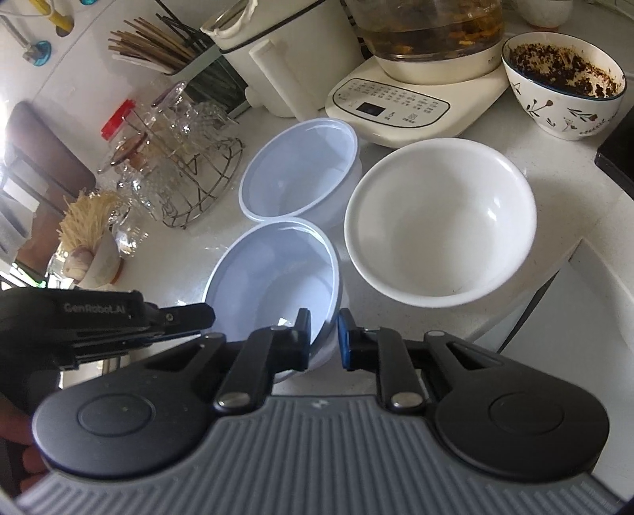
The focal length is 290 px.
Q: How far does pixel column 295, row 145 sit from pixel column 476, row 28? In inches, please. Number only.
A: 8.2
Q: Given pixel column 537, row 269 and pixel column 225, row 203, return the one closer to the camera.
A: pixel column 537, row 269
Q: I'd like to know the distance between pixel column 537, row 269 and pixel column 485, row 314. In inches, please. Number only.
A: 1.9
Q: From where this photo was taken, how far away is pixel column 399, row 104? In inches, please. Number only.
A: 9.4
